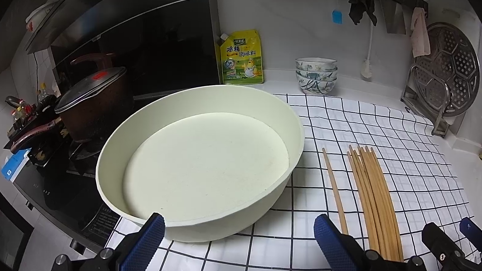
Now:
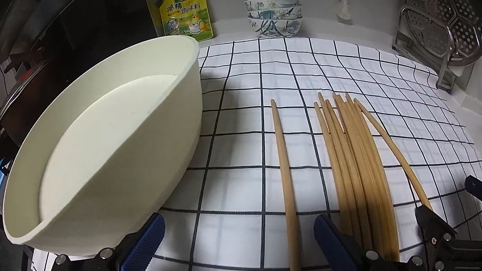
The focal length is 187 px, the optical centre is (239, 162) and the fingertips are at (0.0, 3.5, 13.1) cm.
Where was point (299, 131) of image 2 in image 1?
[340, 170]
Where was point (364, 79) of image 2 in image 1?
[377, 134]
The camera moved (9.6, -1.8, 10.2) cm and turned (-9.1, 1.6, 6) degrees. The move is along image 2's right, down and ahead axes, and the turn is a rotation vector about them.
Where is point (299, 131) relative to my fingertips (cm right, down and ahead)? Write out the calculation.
Same point in image 1: (340, 170)
Lens distortion: too large to triangulate
Depth ≈ 16.9 cm
Right of the camera ≈ 5.7 cm
Down from the camera ≈ -2.9 cm
From the fingertips = (right, down, depth) − fingertips = (5.7, -2.9, 16.9) − (0.0, 3.5, 13.1) = (5.7, -6.4, 3.8) cm
Between the fingers? no
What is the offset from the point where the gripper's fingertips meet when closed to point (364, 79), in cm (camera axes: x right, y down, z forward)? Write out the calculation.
Same point in image 1: (377, 134)
Lens distortion: too large to triangulate
Depth ≈ 22.1 cm
Right of the camera ≈ 19.4 cm
Down from the camera ≈ -12.9 cm
From the fingertips = (right, down, depth) − fingertips = (19.4, -12.9, 22.1) − (0.0, 3.5, 13.1) = (19.4, -16.4, 9.0) cm
Between the fingers? no
